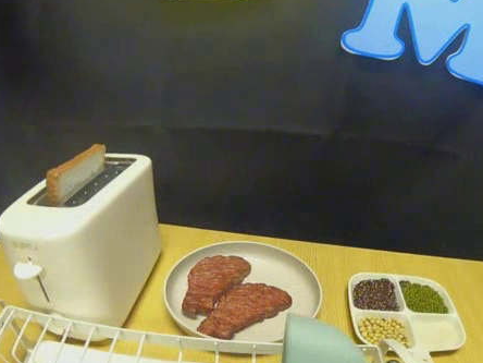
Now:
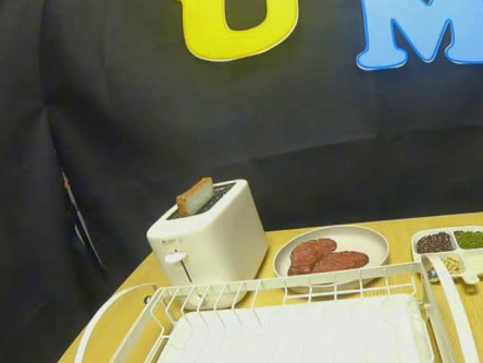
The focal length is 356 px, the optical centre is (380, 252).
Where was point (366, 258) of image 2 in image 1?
[288, 301]
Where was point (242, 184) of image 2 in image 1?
[143, 164]
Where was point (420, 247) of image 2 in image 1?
[358, 297]
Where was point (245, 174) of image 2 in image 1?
[153, 147]
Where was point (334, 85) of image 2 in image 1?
[303, 60]
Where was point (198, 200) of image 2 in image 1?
[78, 177]
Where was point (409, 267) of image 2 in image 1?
[351, 343]
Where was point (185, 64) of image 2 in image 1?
out of view
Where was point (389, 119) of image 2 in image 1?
[352, 119]
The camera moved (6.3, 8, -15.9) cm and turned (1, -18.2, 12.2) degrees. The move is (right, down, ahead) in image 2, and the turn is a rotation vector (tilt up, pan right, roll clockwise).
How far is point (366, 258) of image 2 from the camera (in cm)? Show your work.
Same point in image 1: (288, 301)
Lens distortion: too large to triangulate
Depth ≈ 62.7 cm
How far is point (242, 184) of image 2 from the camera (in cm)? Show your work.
Same point in image 1: (143, 164)
Lens distortion: too large to triangulate
Depth ≈ 60.6 cm
